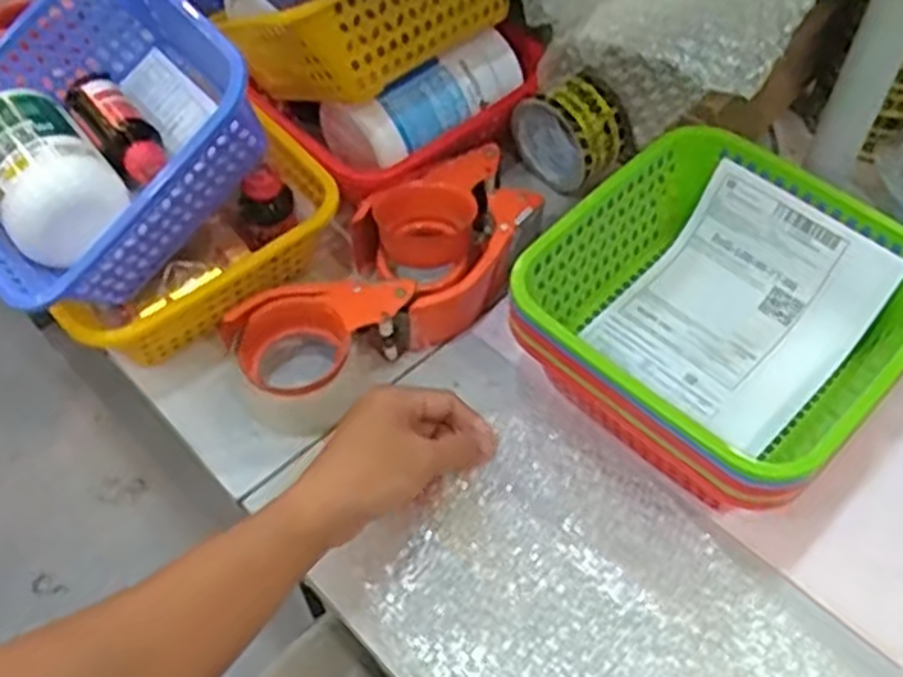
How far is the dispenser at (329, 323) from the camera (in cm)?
68.2
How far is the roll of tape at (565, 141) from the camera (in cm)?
77.4
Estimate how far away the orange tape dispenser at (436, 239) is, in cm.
72.1
